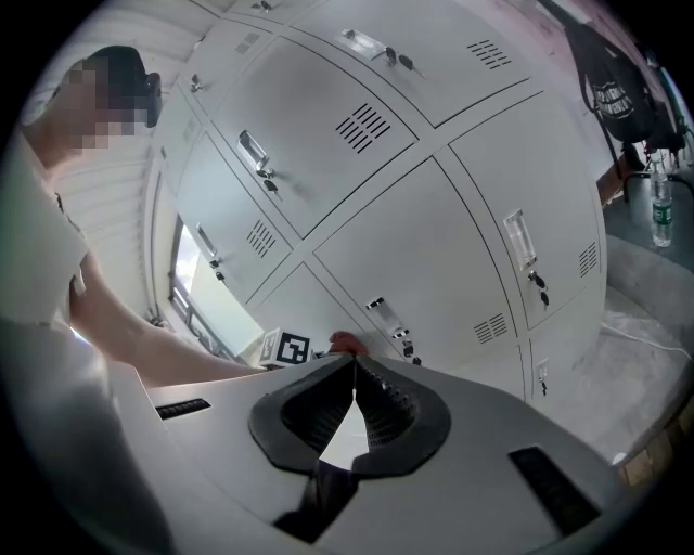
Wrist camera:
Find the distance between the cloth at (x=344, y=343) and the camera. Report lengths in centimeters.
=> 33.8 cm
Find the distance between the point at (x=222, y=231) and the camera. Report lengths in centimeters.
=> 33.8 cm
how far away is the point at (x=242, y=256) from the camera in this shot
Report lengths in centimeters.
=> 35.0 cm
